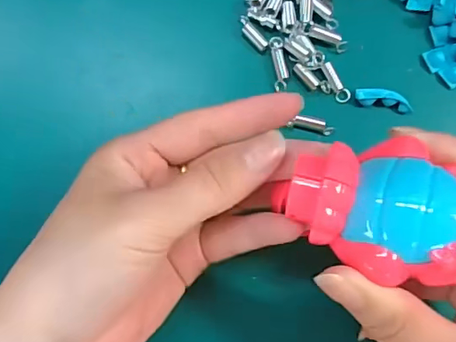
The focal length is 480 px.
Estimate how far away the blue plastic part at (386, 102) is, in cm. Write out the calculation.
Endpoints: (354, 96), (411, 108)
Real size ≈ 3.0 cm
Size in the image = √((411 − 354)² + (108 − 96)²) = 58 px
Depth = focal length × real size / size in the image = 480 × 3.0 / 58 = 24.8 cm
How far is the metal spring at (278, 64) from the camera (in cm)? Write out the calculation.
Endpoints: (275, 37), (284, 91)
Real size ≈ 2.8 cm
Size in the image = √((284 − 275)² + (91 − 37)²) = 55 px
Depth = focal length × real size / size in the image = 480 × 2.8 / 55 = 24.4 cm
